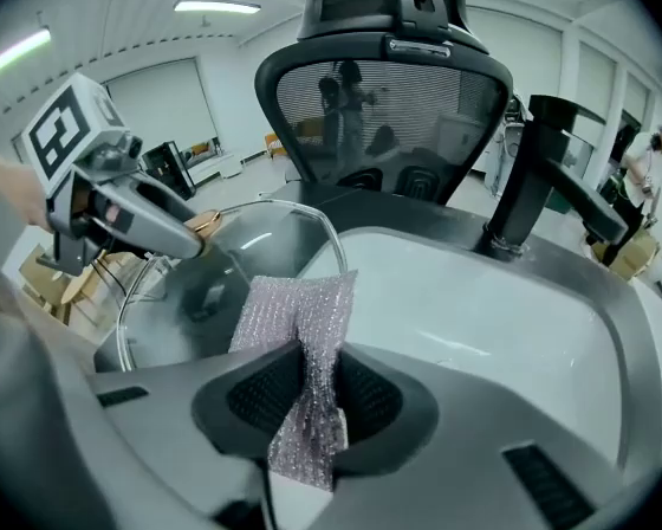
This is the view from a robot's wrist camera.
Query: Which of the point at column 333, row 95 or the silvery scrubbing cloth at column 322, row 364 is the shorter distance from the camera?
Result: silvery scrubbing cloth at column 322, row 364
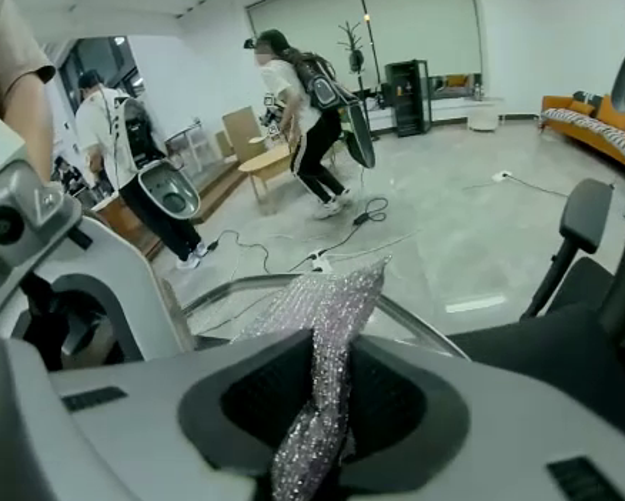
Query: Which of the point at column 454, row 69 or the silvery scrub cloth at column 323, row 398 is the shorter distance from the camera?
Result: silvery scrub cloth at column 323, row 398
